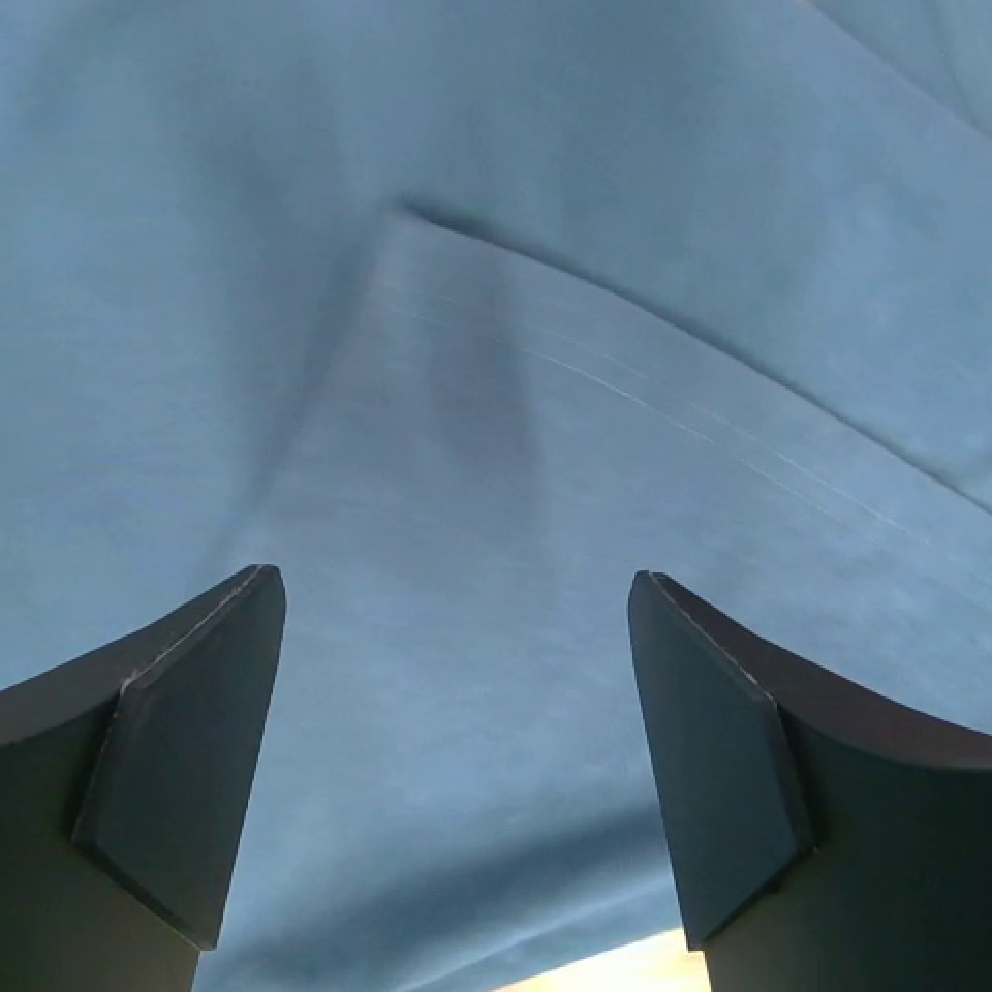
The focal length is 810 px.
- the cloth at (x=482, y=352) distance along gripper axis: 7.6 centimetres
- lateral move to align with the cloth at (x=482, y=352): 0.7 centimetres to the right
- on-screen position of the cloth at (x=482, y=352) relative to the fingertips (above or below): above
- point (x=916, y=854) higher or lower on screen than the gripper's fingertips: lower
